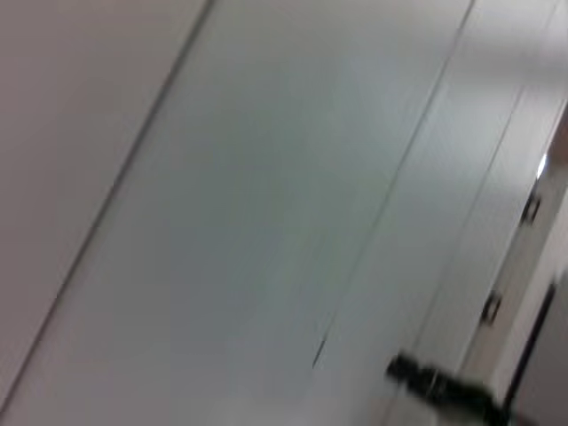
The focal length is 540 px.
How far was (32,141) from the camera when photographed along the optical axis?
0.257 metres

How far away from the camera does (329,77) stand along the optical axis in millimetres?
391

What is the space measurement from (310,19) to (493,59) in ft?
1.097

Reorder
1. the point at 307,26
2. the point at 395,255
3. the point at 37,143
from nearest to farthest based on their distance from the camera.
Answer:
the point at 37,143, the point at 307,26, the point at 395,255

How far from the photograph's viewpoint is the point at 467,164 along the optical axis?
647 mm

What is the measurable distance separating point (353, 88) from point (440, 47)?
13.7cm

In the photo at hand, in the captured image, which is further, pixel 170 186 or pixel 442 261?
pixel 442 261

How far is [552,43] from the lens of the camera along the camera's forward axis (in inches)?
29.26

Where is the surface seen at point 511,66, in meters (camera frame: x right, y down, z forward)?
(0.279, -0.179, 0.653)

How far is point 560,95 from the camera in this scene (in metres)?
0.852

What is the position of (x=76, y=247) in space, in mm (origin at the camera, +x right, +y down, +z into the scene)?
(-107, 17, 289)

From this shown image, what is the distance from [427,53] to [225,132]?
0.797 ft

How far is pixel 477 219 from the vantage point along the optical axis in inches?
29.11

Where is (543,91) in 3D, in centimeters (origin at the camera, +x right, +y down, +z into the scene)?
(37.9, -17.7, 78.0)

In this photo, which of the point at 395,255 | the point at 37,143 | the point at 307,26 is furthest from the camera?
the point at 395,255

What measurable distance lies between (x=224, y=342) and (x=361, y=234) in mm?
173

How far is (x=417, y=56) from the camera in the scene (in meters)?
0.475

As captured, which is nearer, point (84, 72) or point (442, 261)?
point (84, 72)

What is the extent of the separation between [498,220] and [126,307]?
0.640 metres

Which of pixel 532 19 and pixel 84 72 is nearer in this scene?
pixel 84 72

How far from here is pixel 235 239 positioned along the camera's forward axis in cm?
37.1

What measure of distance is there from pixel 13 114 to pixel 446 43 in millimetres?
397

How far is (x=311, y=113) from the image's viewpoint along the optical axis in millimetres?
387
